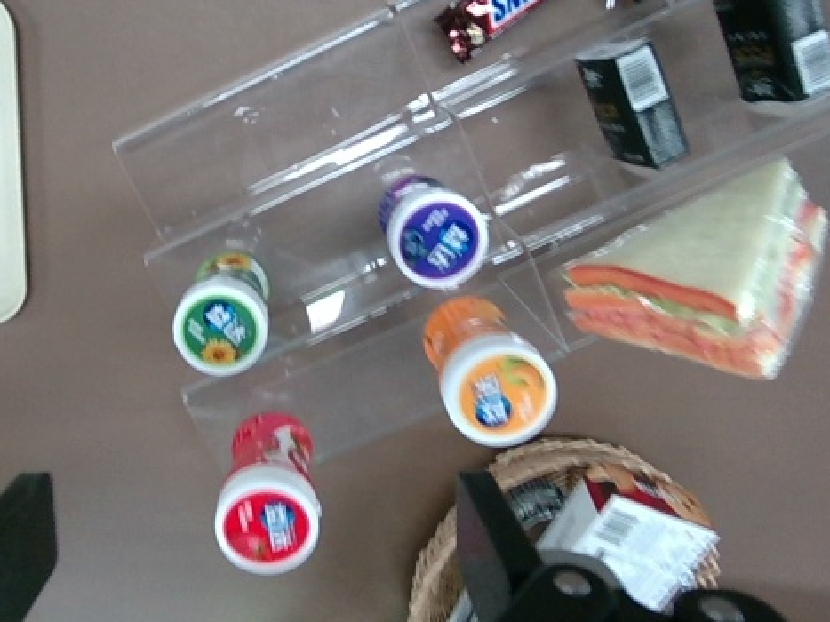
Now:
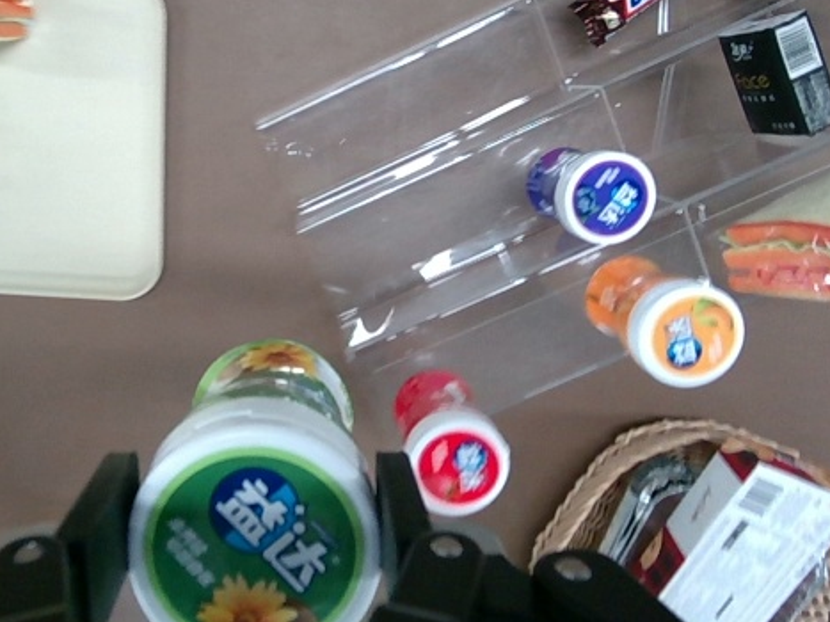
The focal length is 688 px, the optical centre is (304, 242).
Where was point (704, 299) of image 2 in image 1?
[512, 357]
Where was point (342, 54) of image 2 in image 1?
[203, 69]
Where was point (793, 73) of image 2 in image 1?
[637, 105]
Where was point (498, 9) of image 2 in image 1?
[364, 21]
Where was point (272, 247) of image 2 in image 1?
[140, 269]
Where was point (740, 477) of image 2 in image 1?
[597, 508]
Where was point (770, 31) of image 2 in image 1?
[612, 60]
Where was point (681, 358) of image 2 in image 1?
[492, 417]
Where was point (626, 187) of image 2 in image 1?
[455, 229]
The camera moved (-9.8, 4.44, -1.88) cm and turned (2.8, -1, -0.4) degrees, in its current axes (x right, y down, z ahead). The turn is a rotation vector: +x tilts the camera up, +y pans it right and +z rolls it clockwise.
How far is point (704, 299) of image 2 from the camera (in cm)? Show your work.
Same point in image 1: (512, 357)
Lens distortion: small
Without the rotation = (512, 357) rotated by (-2.8, 1, 0.4) degrees = (526, 394)
Parallax in x = 526 - 704 = -178 px
Pixels from centre = 526 - 304 = 222 px
Depth = (focal length * move right - pixels from centre * move ahead) / parallax = (688 * (-9.8) - 222 * (-1.88)) / (-178) = (-6742.4 - (-417.36)) / (-178) = -6325.04 / (-178) = 35.5 cm
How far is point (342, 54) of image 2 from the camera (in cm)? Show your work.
Same point in image 1: (203, 69)
Lens distortion: small
Without the rotation = (203, 69) rotated by (-2.8, 1, 0.4) degrees = (217, 104)
Parallax in x = 217 - 342 = -125 px
Pixels from centre = 217 - 304 = -87 px
Depth = (focal length * move right - pixels from centre * move ahead) / parallax = (688 * (-9.8) - (-87) * (-1.88)) / (-125) = (-6742.4 - 163.56) / (-125) = -6905.96 / (-125) = 55.2 cm
